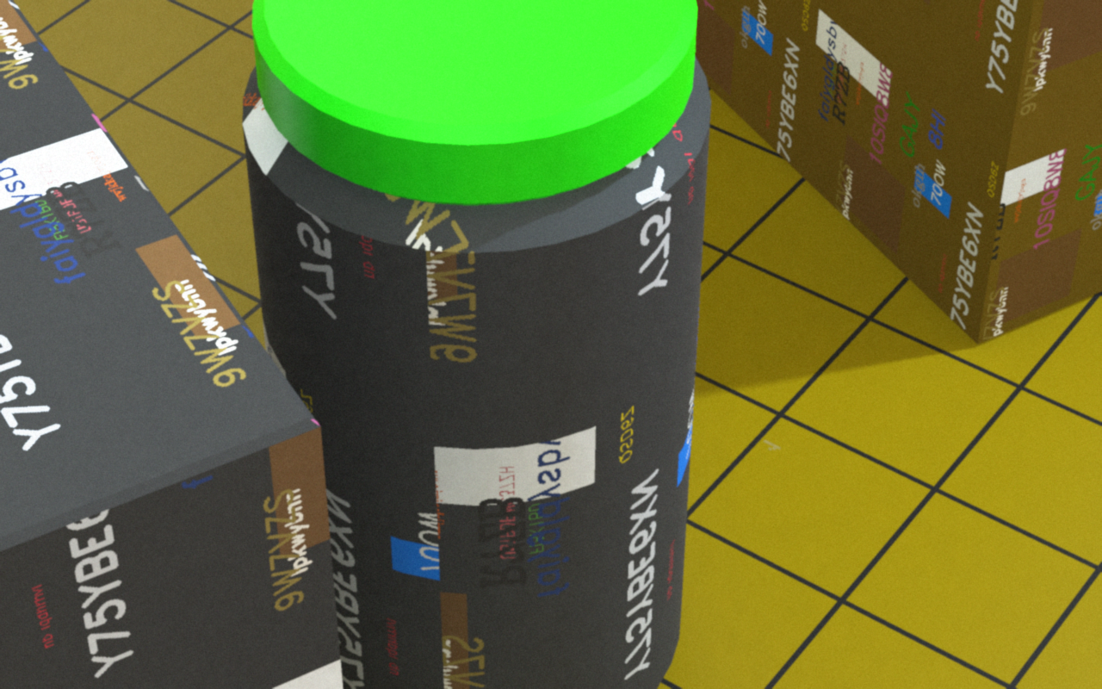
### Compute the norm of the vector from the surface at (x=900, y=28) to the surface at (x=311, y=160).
Approximately 19.0 cm.

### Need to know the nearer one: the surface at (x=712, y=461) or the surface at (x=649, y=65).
The surface at (x=649, y=65).

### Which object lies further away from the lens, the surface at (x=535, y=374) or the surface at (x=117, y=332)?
The surface at (x=535, y=374).

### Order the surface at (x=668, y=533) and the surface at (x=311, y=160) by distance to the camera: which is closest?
The surface at (x=311, y=160).

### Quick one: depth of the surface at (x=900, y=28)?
Approximately 52.5 cm.

